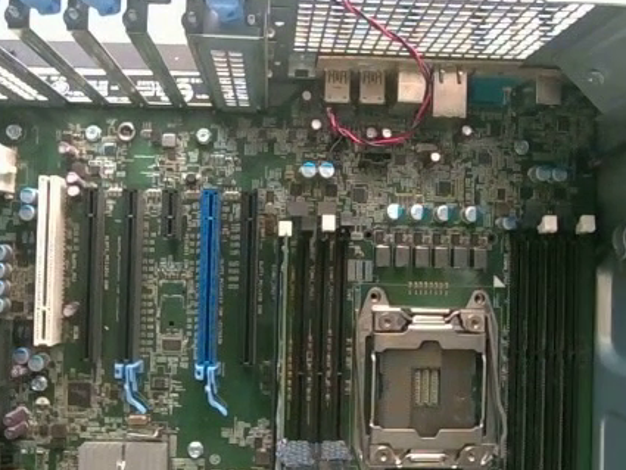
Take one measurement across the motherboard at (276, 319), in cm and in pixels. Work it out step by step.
True span ≈ 31.2 cm
Opposite edges: (11, 328), (591, 309)
Span in the image = √((591 − 11)² + (328 − 309)²) = 580 px
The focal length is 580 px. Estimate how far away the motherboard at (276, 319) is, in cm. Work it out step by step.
Depth = focal length × true span / span in the image = 580 × 31.2 / 580 = 31.2 cm
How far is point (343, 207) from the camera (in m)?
0.312
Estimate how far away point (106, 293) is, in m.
0.308
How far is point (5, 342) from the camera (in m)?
0.295
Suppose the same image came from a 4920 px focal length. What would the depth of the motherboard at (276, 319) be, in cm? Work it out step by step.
Depth = focal length × true span / span in the image = 4920 × 31.2 / 580 = 264.7 cm
